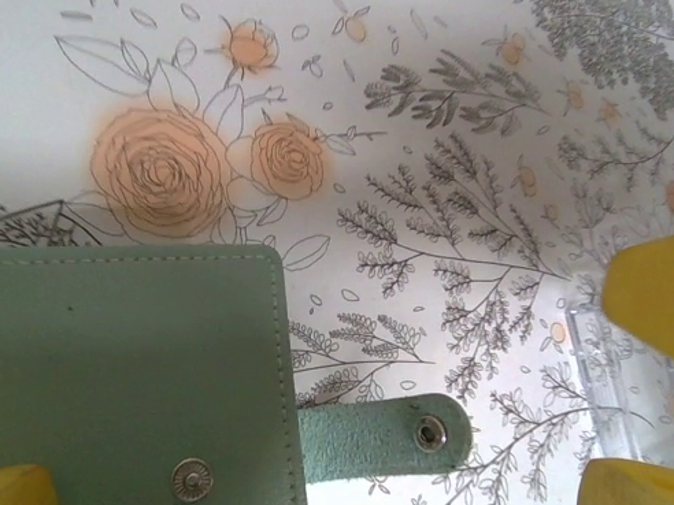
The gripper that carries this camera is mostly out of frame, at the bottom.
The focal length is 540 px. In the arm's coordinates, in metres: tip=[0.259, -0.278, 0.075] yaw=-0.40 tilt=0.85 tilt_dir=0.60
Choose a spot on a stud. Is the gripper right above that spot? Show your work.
Stud: pixel (192, 479)
Spot straight below the gripper: (243, 471)
Error right in the picture ≈ -0.012 m
Error up in the picture ≈ -0.001 m
Picture right, in the arm's axes = (cos(yaw), sin(yaw)) = (cos(-0.40), sin(-0.40)) = (0.921, -0.389)
Picture up, in the arm's axes = (-sin(yaw), cos(yaw)) = (0.389, 0.921)
Move = error right × picture right + error up × picture up = -0.012 × (0.921, -0.389) + (-0.001) × (0.389, 0.921) = (-0.011, 0.004) m
Target = tip + move = (0.259, -0.278) + (-0.011, 0.004) = (0.248, -0.274) m
Distance to move = √((-0.011)² + 0.004²) = 0.012 m
Lined up (within 0.02 m)? 0.012 < 0.02, so yes
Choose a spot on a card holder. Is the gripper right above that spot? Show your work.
Card holder: pixel (113, 415)
Spot straight below the gripper: (243, 471)
Error right in the picture ≈ -0.028 m
Error up in the picture ≈ 0.013 m
Picture right, in the arm's axes = (cos(yaw), sin(yaw)) = (cos(-0.40), sin(-0.40)) = (0.921, -0.389)
Picture up, in the arm's axes = (-sin(yaw), cos(yaw)) = (0.389, 0.921)
Move = error right × picture right + error up × picture up = -0.028 × (0.921, -0.389) + 0.013 × (0.389, 0.921) = (-0.021, 0.023) m
Target = tip + move = (0.259, -0.278) + (-0.021, 0.023) = (0.238, -0.255) m
Distance to move = √((-0.021)² + 0.023²) = 0.031 m
Lined up (within 0.02 m)? 0.031 ≥ 0.02, so no
